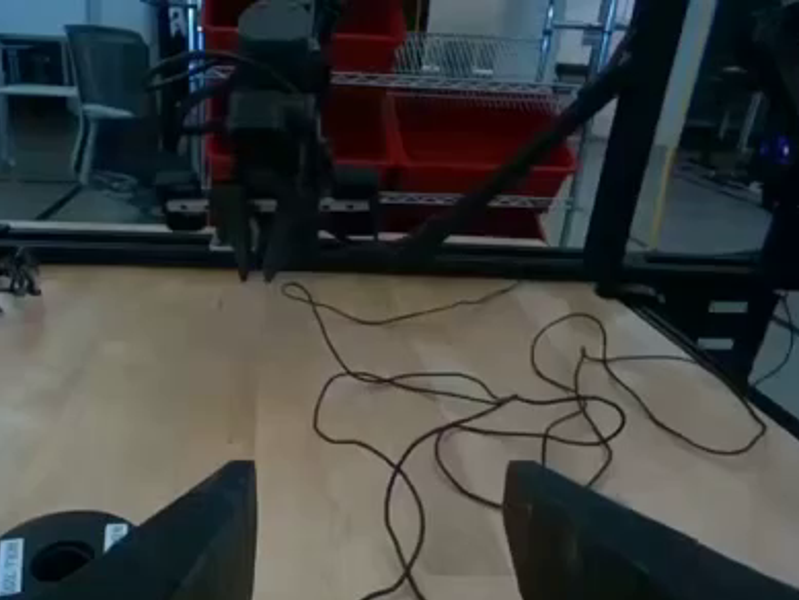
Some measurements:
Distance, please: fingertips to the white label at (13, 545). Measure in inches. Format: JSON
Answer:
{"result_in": 9.1}
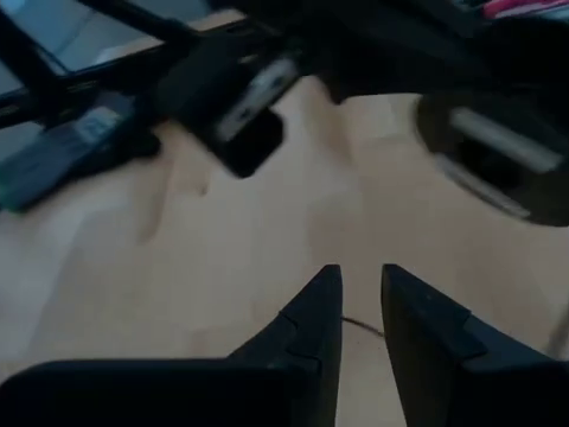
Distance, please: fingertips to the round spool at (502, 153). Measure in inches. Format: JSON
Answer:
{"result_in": 2.6}
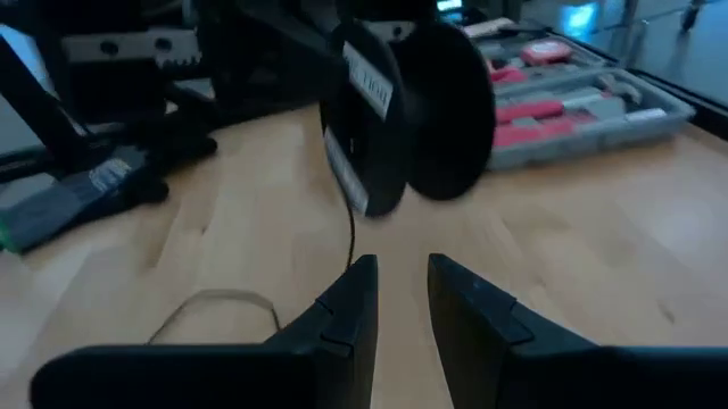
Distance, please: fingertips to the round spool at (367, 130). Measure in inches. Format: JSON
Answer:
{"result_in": 1.8}
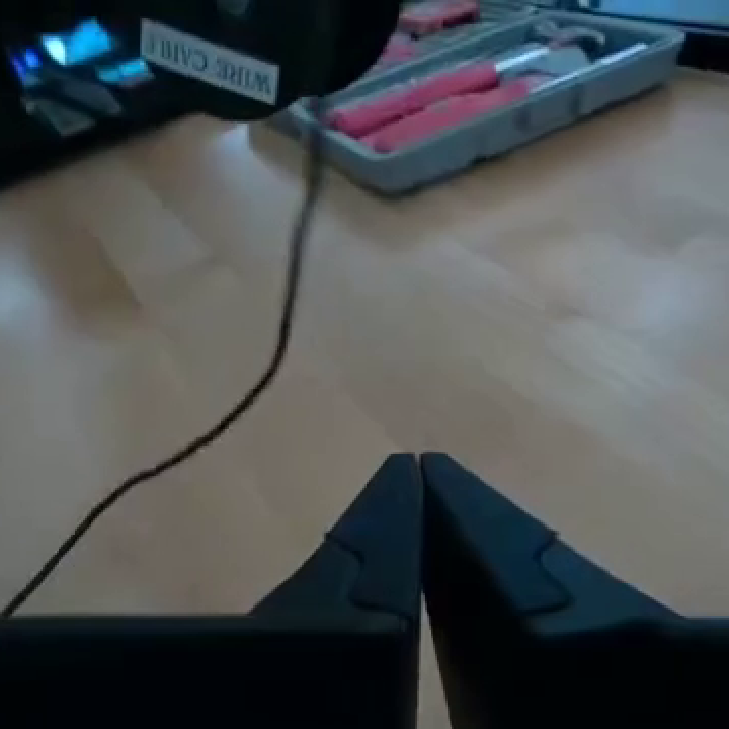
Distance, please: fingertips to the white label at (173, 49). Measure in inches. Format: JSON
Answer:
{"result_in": 4.9}
